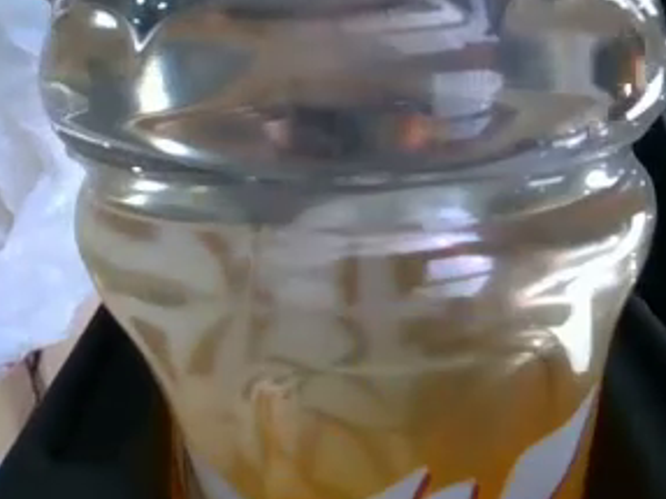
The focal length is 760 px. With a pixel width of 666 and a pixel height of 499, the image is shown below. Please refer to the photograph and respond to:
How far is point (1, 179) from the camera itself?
22.99 inches

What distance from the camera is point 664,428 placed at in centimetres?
8.4

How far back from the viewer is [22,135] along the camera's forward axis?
1.881 feet

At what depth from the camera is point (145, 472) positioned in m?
0.081

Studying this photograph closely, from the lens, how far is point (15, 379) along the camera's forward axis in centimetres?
60.4

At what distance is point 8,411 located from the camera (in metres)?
0.557

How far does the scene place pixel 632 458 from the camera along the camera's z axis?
8.1 centimetres

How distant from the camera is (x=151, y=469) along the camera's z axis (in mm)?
83
